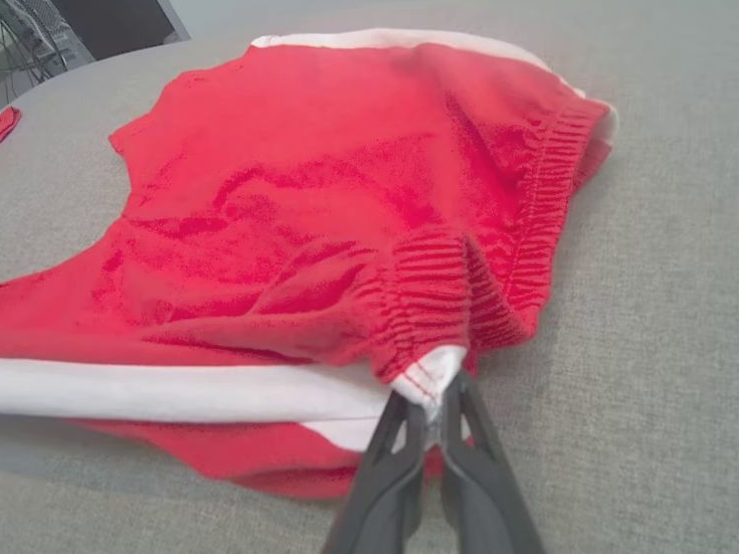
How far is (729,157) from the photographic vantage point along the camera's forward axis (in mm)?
186

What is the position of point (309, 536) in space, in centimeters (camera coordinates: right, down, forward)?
(-2.0, 8.6, 15.6)

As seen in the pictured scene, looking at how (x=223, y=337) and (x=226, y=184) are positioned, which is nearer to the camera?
(x=223, y=337)

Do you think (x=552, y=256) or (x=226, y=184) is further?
(x=226, y=184)

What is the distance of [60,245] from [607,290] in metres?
0.306

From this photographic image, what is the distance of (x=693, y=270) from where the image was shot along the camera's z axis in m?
0.161

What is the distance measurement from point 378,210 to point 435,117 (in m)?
0.055

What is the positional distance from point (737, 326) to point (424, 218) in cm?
11.9

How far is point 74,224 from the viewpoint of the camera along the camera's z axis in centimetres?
32.7

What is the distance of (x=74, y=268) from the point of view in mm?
282

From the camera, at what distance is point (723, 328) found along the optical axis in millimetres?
145

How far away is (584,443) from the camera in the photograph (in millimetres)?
140

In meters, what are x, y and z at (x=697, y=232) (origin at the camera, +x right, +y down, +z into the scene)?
(0.119, -0.017, 0.169)

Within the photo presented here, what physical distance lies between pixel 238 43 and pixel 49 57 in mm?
1487

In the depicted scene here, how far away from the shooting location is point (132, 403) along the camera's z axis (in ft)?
0.538

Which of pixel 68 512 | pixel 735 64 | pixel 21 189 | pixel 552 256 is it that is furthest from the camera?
pixel 21 189

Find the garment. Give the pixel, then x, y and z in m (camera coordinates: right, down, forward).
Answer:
[347,145], at (-0.010, -0.062, 0.249)

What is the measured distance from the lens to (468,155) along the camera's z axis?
21.2cm
